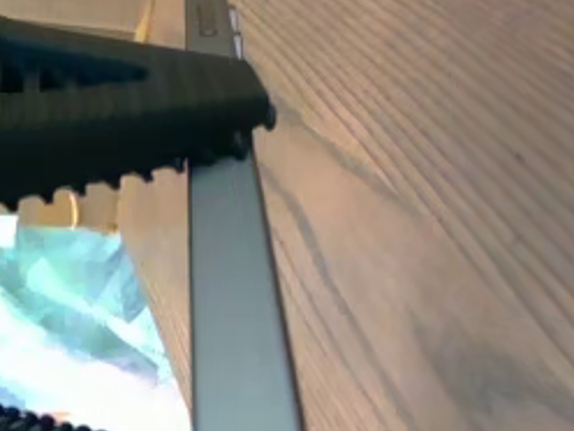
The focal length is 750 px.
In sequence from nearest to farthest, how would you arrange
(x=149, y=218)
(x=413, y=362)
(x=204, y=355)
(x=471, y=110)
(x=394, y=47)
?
(x=204, y=355) → (x=471, y=110) → (x=413, y=362) → (x=394, y=47) → (x=149, y=218)

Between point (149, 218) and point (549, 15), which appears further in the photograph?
point (149, 218)

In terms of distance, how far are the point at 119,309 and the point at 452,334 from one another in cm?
62.2

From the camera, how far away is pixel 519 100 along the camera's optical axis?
0.915ft

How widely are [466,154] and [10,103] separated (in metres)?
0.24

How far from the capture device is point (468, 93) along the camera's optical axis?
30.2 cm

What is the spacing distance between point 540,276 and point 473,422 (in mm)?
62

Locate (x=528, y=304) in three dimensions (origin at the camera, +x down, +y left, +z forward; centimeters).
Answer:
(3.0, -7.9, 26.7)

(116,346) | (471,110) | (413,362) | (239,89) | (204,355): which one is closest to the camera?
(204,355)

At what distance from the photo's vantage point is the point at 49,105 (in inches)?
3.12

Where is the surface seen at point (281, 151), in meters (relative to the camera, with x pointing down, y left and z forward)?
(-0.036, 0.005, 0.440)

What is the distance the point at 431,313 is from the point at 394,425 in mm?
55

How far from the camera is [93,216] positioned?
30.68 inches

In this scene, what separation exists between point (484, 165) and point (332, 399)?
0.15 metres

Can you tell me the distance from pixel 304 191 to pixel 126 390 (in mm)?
609

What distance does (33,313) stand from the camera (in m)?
0.82

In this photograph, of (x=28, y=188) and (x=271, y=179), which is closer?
(x=28, y=188)

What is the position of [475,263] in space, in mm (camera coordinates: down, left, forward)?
(18, -67, 291)

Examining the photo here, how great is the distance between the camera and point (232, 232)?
0.247 ft

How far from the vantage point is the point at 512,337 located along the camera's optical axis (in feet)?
0.89

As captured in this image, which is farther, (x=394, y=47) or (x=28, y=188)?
(x=394, y=47)

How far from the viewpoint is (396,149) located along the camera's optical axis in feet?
1.12

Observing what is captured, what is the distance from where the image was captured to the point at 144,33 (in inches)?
27.36
